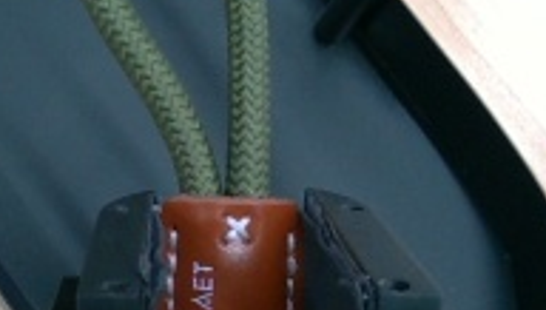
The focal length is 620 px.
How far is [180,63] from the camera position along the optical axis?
0.720ft

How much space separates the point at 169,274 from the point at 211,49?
0.471 ft

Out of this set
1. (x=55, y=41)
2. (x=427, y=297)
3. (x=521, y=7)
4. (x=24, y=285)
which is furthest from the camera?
(x=521, y=7)

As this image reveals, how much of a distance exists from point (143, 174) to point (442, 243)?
0.11 m

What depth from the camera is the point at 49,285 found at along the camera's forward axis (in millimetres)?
191

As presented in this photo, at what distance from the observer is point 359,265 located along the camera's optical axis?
8.1 cm

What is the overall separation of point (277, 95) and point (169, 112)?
0.428 ft

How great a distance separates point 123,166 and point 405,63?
103 mm

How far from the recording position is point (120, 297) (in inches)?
2.81

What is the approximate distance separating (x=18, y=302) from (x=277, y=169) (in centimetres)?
9.8

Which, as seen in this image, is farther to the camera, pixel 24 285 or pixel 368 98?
pixel 368 98

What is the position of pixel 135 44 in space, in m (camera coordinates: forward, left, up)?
(0.095, 0.021, 0.017)

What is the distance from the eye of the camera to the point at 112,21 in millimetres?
94

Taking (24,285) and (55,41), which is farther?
(55,41)

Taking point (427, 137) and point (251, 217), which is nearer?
point (251, 217)

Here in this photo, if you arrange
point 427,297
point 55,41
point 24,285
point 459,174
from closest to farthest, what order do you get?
point 427,297 < point 24,285 < point 55,41 < point 459,174

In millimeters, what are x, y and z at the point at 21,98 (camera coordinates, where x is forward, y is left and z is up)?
(203, 86, 20)

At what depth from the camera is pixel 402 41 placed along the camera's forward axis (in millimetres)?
220

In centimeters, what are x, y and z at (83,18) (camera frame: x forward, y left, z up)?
(21.5, 6.7, 4.8)

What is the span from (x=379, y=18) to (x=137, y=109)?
88 millimetres

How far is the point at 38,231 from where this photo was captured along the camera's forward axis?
0.19 metres

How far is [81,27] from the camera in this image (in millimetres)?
214

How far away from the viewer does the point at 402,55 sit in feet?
0.73
